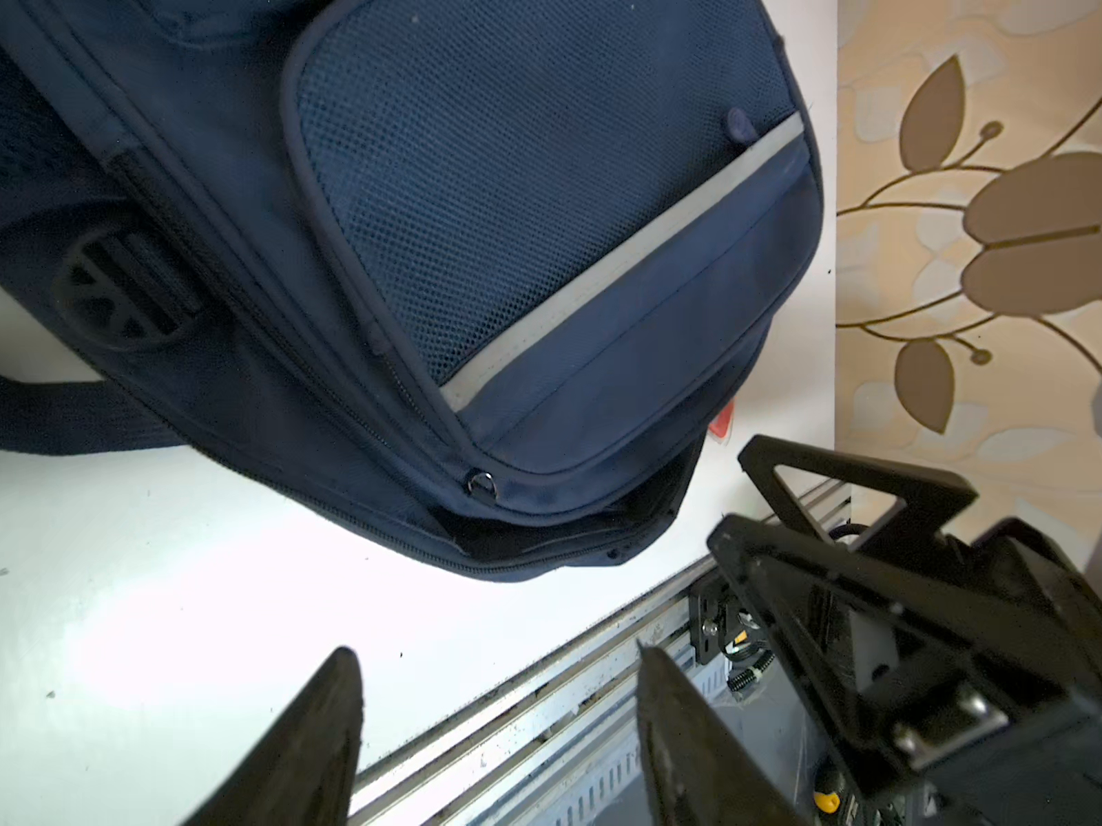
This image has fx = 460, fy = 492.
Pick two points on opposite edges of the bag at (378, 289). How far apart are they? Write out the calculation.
Actual size ~ 28.2 cm
Edges: (6, 289), (791, 289)
Size in pixels = 791 - 6 = 785 px
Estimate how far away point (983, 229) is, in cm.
51.4
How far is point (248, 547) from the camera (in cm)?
19.4
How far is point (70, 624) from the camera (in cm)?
16.2
